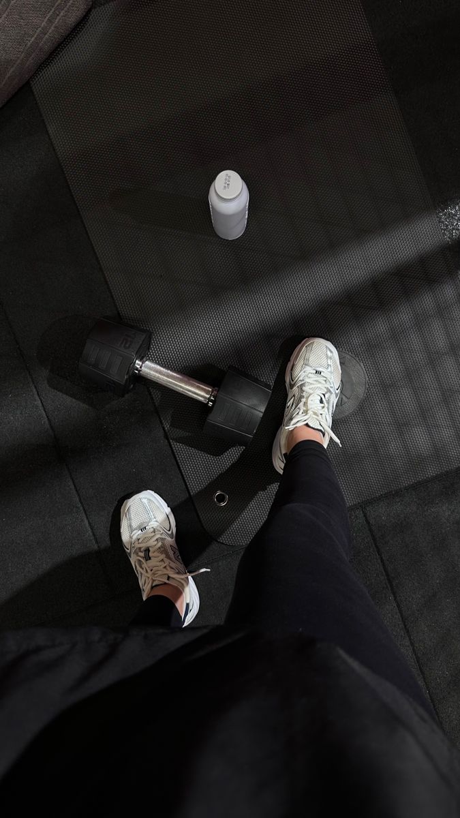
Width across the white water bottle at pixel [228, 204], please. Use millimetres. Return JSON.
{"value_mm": 70}
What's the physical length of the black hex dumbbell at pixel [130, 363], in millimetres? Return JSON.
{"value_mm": 358}
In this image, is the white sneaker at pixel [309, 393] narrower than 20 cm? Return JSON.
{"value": true}
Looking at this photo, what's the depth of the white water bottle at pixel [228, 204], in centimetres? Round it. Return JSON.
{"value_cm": 139}
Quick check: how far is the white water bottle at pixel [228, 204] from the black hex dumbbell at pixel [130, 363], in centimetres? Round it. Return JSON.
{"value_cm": 34}
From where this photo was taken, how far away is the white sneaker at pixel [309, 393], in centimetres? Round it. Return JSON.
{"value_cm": 146}
